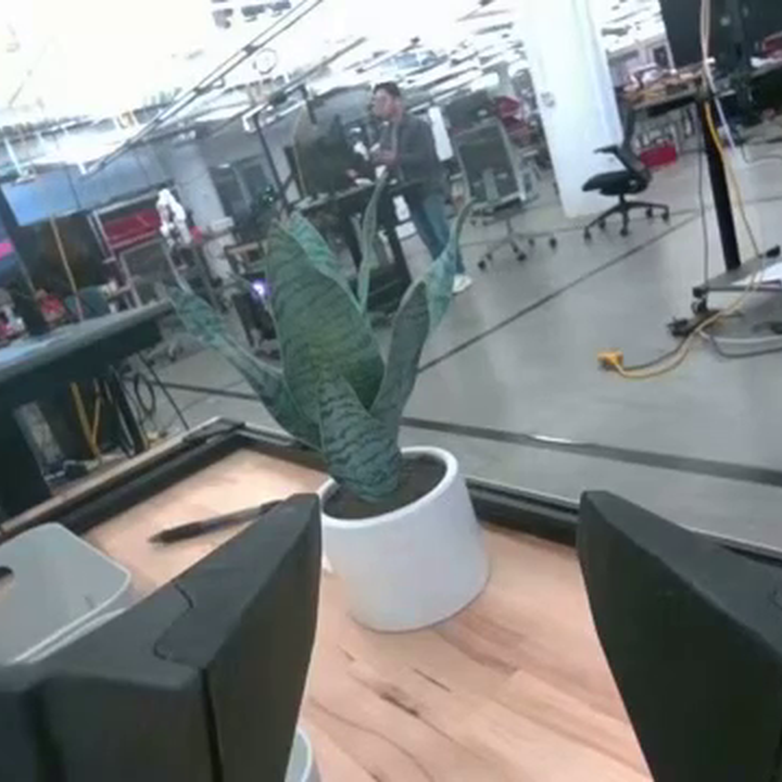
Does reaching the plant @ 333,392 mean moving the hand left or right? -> left
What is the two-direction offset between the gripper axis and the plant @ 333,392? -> 0.036 meters left; 0.072 meters down
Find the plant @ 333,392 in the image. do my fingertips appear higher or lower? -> lower
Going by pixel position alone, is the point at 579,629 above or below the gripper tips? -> below
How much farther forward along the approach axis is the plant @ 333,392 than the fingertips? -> around 0.251 meters
